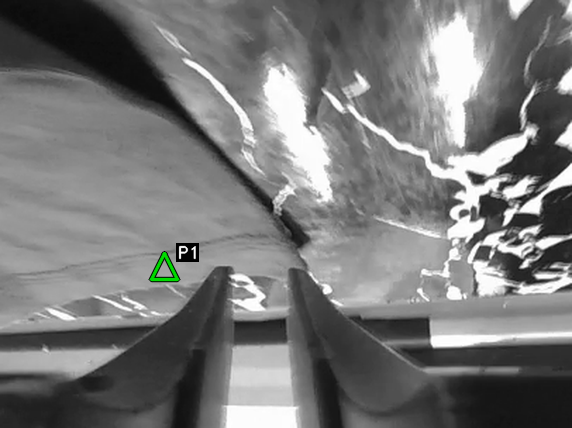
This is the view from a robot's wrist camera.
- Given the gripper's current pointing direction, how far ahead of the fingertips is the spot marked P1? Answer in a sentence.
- That'd be 3.7 cm.
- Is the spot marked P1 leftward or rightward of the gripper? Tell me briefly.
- Left!
